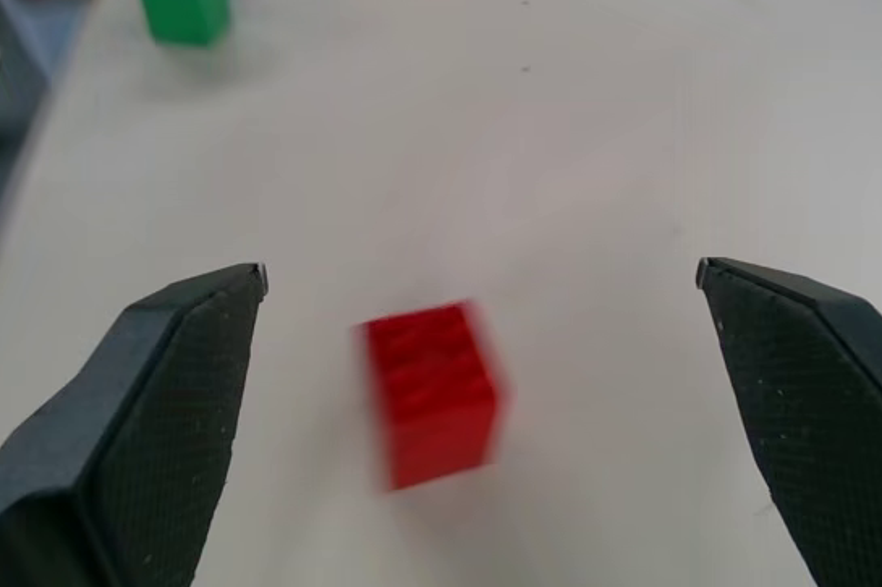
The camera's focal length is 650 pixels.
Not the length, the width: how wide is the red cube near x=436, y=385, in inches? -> around 1.1 inches
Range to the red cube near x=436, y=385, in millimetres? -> around 155 millimetres
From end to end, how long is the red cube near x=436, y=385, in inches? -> around 1.7 inches
